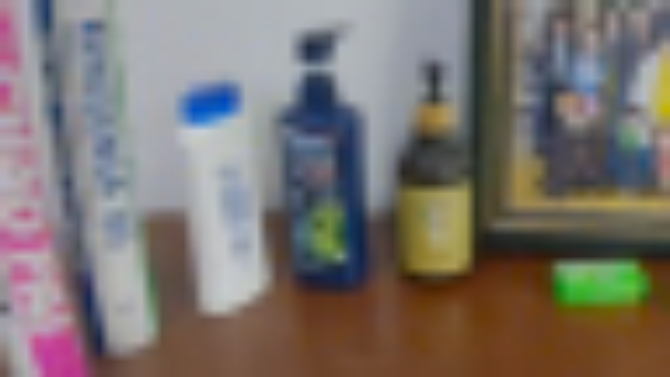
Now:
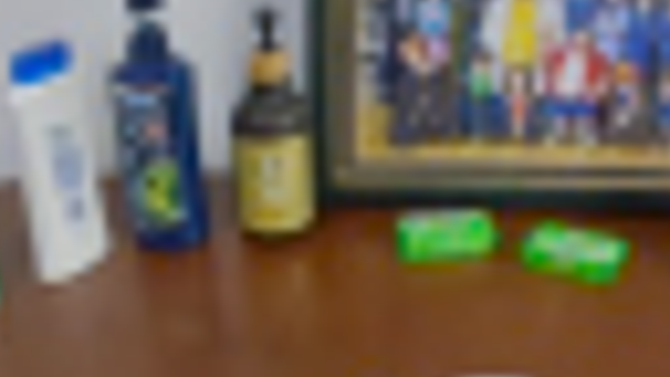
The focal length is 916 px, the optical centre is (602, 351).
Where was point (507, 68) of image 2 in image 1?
[656, 125]
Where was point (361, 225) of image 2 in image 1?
[517, 270]
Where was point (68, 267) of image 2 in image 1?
[232, 299]
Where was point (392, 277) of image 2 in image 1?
[547, 319]
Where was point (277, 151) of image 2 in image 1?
[442, 198]
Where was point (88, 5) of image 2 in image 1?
[258, 51]
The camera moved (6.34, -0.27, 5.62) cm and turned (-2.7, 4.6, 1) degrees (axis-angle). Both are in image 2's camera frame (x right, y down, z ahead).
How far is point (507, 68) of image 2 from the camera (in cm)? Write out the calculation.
Match in image 1: (656, 125)
Lens distortion: too large to triangulate
Depth by eye ≈ 79.7 cm
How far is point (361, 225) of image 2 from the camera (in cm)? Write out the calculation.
Match in image 1: (517, 270)
Lens distortion: too large to triangulate
Depth by eye ≈ 81.2 cm
